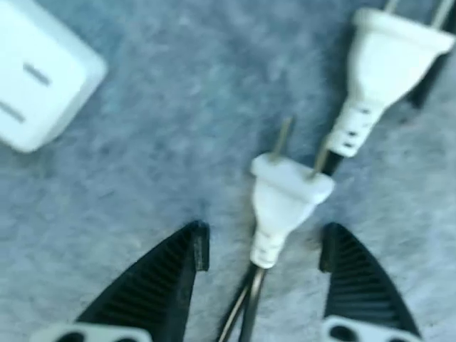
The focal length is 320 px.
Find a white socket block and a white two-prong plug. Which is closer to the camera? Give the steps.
White socket block: at (43, 85), depth: about 7.8 cm
White two-prong plug: at (288, 193), depth: about 10.1 cm
Compare the depths: 7.8 < 10.1
Answer: white socket block
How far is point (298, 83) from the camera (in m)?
0.09
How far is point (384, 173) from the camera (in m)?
0.11
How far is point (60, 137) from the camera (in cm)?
10.0
